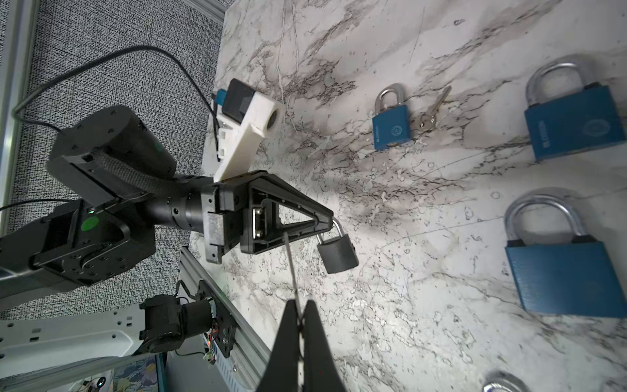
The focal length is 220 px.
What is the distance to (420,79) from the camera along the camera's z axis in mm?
224

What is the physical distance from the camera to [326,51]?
1.085 ft

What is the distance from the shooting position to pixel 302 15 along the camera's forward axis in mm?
385

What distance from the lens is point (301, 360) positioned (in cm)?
8.0

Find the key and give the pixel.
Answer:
[291, 271]

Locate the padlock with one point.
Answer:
(337, 254)

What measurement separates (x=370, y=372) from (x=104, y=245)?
29.1 cm

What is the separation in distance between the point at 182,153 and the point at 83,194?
0.579m

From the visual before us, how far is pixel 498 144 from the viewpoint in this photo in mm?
174

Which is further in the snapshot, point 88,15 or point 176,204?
point 88,15

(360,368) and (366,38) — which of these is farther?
(366,38)

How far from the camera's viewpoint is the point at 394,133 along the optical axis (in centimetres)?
22.3

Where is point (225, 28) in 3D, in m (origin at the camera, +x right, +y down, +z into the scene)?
(-0.238, -0.452, 0.660)

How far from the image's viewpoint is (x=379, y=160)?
247mm

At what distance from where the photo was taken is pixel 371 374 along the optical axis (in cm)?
22.7

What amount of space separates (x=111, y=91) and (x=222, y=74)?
0.291 m

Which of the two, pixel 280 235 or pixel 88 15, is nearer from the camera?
pixel 280 235

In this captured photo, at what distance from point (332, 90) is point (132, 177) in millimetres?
256

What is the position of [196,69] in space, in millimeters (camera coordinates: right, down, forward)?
(-349, -361, 711)
